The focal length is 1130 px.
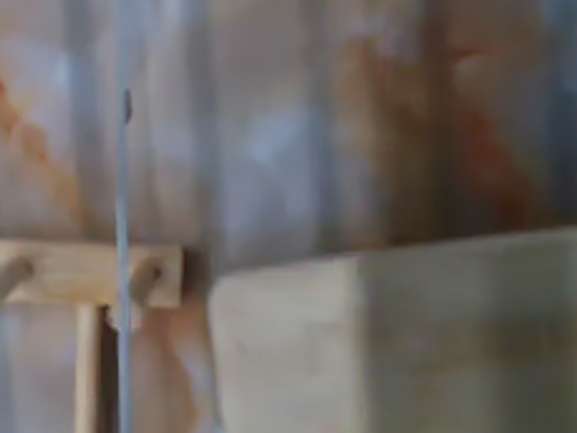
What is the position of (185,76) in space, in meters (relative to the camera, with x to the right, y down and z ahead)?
(-0.035, -0.047, 0.384)

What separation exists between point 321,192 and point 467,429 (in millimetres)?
92

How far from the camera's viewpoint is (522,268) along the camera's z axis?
1.257 feet

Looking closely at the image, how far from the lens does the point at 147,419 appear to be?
395 millimetres

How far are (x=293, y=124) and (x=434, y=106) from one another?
1.87 inches

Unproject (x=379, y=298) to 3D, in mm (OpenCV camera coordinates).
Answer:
(30, 27, 380)

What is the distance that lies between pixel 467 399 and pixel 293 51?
129mm

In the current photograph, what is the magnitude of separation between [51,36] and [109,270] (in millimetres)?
82

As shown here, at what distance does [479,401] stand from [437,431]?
0.017m

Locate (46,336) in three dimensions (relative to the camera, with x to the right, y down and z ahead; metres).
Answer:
(-0.084, 0.042, 0.389)

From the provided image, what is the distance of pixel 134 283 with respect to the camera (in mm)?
388

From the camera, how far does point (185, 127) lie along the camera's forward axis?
386 mm

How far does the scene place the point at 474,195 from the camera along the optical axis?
0.397 metres

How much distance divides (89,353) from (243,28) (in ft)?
0.405

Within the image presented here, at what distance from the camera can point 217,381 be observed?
15.58 inches

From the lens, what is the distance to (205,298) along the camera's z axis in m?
0.393

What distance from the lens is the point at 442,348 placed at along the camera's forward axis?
15.10 inches

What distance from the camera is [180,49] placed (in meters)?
0.383
